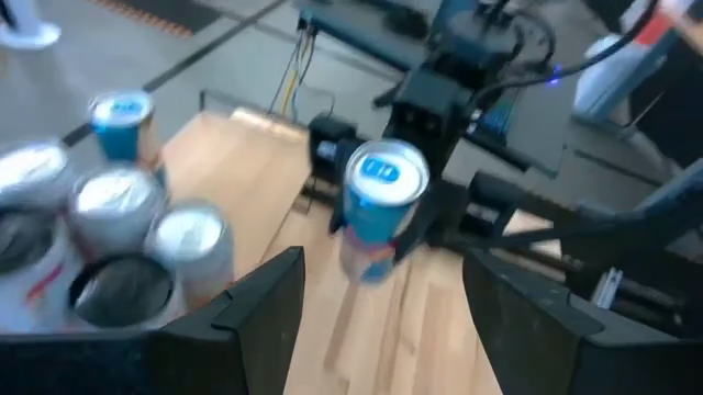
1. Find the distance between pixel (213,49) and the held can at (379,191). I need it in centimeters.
Approximately 262.6 cm.
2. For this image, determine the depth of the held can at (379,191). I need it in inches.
Approximately 8.6 in.
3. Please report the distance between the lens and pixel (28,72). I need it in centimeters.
Approximately 189.3 cm.
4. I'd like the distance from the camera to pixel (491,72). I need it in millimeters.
Approximately 295 mm.
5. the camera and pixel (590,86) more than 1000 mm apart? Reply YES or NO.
YES.
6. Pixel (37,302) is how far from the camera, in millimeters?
Approximately 216 mm.
